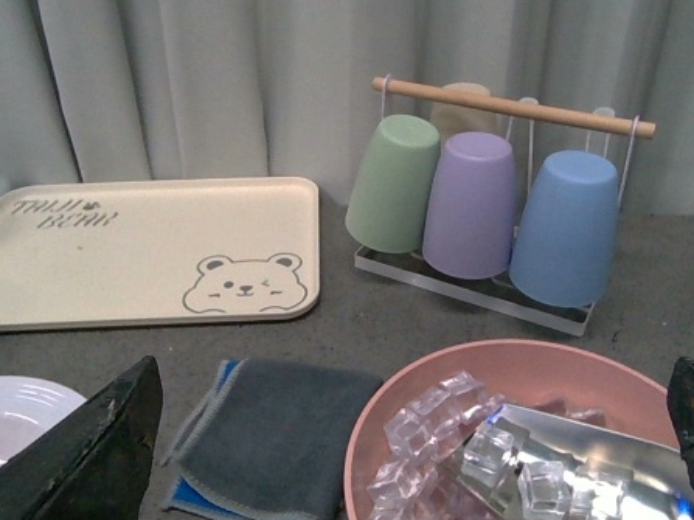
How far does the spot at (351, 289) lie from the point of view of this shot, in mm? It's roughly 599 mm from the lens.
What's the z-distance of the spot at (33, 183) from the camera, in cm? It's roughly 76.1 cm from the lens.
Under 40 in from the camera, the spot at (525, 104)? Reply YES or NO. YES.
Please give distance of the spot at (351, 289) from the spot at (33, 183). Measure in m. Around 0.442 m, point to point.
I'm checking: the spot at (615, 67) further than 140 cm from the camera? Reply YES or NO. NO.
